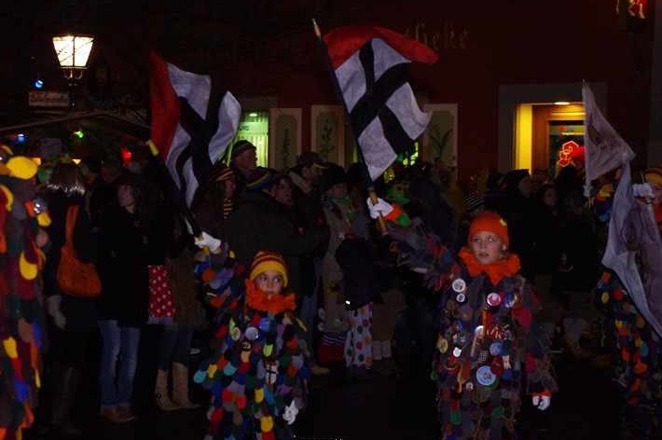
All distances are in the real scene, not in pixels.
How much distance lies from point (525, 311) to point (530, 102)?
14.0 m

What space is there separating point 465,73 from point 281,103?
362 cm

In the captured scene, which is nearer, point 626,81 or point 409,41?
point 409,41

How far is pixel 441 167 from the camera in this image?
12.7 meters

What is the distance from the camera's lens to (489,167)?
20156 mm

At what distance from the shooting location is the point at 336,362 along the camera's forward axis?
11.4 m

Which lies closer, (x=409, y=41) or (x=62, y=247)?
(x=409, y=41)

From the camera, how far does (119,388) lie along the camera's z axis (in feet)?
29.6

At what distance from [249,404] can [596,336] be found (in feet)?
27.1

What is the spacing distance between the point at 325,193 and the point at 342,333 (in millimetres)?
1372

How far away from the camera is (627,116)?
62.7 ft

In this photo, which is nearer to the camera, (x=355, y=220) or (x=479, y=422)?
(x=479, y=422)

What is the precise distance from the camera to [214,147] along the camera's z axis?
5.98 metres

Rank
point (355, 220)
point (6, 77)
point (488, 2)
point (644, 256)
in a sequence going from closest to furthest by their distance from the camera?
point (644, 256) → point (355, 220) → point (6, 77) → point (488, 2)

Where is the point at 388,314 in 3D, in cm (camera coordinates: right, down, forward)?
(55, 91, 1115)

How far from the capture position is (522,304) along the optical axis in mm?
6325

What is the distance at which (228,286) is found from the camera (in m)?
6.31

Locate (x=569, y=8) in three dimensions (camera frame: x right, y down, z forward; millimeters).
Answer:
(3954, -3505, 19333)

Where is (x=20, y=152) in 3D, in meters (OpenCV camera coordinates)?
(-4.41, -0.96, 16.49)

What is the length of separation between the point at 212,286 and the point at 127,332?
279 cm

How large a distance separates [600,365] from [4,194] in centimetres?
838

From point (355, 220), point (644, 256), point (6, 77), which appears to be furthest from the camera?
point (6, 77)

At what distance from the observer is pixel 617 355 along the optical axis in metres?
8.54
